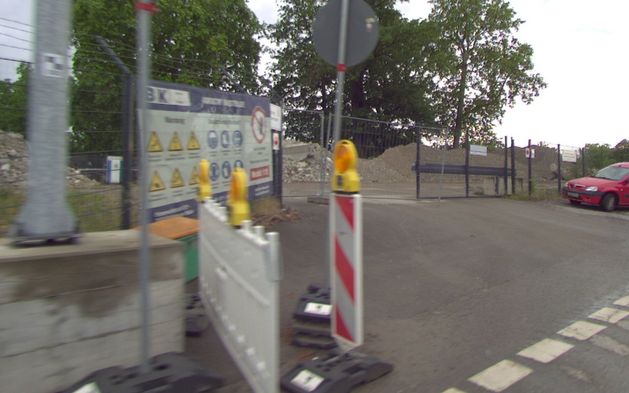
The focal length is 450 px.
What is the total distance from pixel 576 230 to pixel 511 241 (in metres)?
2.38

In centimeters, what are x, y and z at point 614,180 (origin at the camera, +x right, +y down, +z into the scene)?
(965, -46, 1407)

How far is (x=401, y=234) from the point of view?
8.11 metres

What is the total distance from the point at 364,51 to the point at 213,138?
3.40 metres

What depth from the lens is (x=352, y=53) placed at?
3.89 m

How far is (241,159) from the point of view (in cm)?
735

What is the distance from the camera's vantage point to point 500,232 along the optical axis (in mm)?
9002

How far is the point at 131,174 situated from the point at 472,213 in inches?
318

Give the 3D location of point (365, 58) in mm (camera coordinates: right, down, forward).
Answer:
(456, -1177, 3936)

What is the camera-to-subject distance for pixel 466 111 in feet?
155

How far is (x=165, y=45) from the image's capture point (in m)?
2.49

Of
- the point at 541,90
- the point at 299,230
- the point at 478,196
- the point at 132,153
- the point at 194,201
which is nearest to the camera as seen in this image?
the point at 132,153

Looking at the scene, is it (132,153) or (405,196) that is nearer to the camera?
(132,153)

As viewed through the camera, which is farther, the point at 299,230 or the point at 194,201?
the point at 299,230

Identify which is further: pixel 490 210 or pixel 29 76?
pixel 29 76

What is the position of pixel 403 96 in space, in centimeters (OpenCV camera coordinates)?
(757, -810, 3758)

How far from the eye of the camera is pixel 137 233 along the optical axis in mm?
4697

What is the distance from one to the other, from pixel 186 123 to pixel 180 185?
0.79m

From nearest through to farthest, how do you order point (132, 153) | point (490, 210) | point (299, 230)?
point (132, 153), point (299, 230), point (490, 210)

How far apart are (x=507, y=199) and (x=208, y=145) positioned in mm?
11067

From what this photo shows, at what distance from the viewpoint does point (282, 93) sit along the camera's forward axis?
4912cm

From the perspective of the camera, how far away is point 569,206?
14.0 meters

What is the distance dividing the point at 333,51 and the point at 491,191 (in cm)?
1336
